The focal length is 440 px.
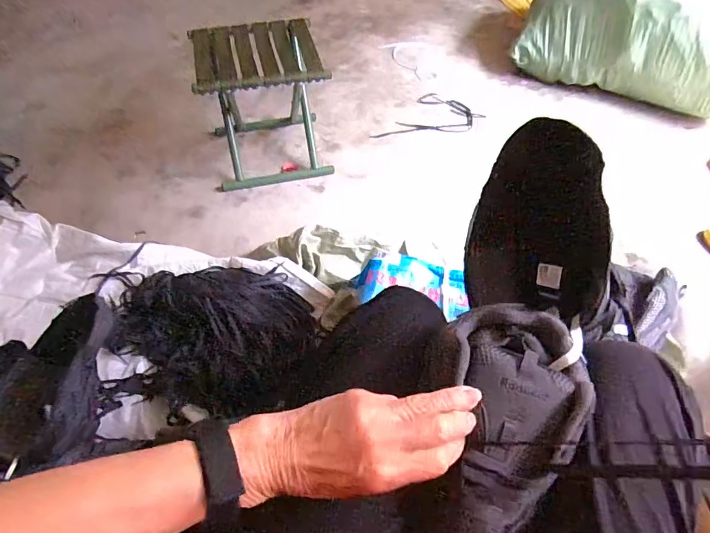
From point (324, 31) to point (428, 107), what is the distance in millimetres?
588

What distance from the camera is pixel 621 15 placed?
4.086ft

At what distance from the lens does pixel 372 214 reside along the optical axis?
1150mm

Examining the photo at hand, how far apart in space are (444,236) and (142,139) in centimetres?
89.2

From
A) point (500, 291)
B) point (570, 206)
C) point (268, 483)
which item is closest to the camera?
point (268, 483)

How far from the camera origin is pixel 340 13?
1777 millimetres

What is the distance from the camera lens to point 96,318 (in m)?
0.57

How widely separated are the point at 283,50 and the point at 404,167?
17.68 inches

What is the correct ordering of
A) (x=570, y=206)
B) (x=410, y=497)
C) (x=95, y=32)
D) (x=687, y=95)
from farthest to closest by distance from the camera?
(x=95, y=32) → (x=687, y=95) → (x=570, y=206) → (x=410, y=497)

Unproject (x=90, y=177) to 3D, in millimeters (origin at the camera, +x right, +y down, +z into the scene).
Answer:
(-697, -235, 1137)

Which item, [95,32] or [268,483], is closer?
[268,483]

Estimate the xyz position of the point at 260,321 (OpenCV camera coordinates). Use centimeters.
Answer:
(-17.7, 10.3, 81.2)

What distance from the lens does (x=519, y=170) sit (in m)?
0.48

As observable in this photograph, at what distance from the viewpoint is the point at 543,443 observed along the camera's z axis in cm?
33.6

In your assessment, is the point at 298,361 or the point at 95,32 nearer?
the point at 298,361

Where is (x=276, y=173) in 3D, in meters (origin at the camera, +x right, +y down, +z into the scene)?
(-0.220, -0.259, 1.215)

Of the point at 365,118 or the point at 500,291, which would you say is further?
the point at 365,118

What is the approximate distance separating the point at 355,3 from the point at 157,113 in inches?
40.94

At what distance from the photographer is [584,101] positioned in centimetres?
147.8

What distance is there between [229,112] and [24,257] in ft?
1.96

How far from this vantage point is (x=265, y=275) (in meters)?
0.92

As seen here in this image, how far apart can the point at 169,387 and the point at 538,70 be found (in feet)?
4.87

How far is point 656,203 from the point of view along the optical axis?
45.96 inches
